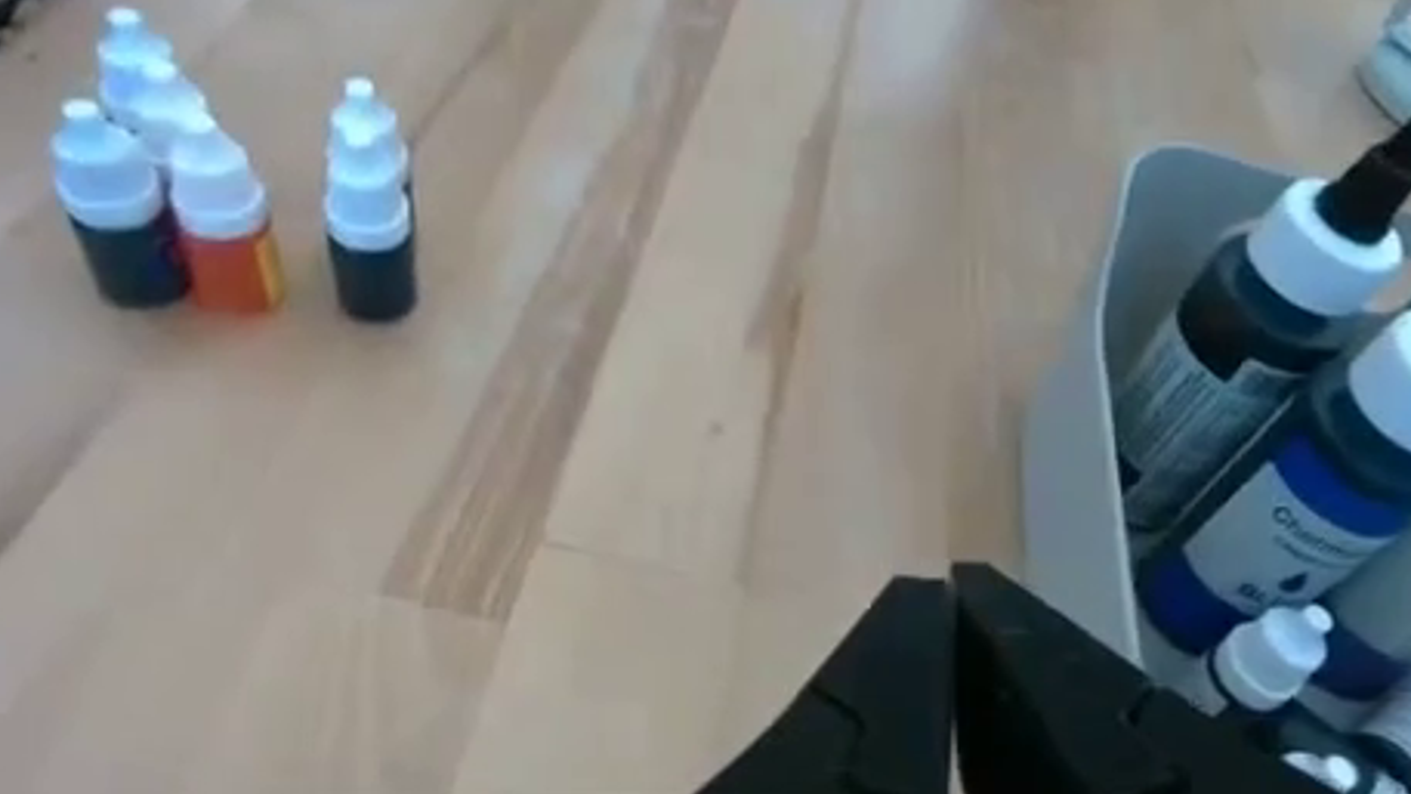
Suppose the robot spins its wrist half a turn around the camera's viewing axis. Would the tiny bottle located at (x=109, y=177) then appear left or right of the white cap located at (x=1323, y=270)?
(A) right
(B) left
-> (A)
If the image were rotated by two quarter turns, would the tiny bottle located at (x=109, y=177) sit on the right or left?
(A) right
(B) left
-> (A)
Suppose the robot is aiming for the white cap located at (x=1323, y=270) but is positioned above the orange bottle located at (x=217, y=190) by mistake. To fix this, should it move right or left?
(A) left
(B) right
-> (B)
Taking the top-left corner as the origin, which would have the minimum y pixel coordinate, the tiny bottle located at (x=109, y=177) or the small white-capped bottle located at (x=137, y=47)?
(A) the small white-capped bottle
(B) the tiny bottle
-> (A)
If the picture were mirrored top-to-bottom, would the small white-capped bottle located at (x=137, y=47) then sit nearer the top edge than the orange bottle located at (x=217, y=190)?
(A) yes
(B) no
-> (B)
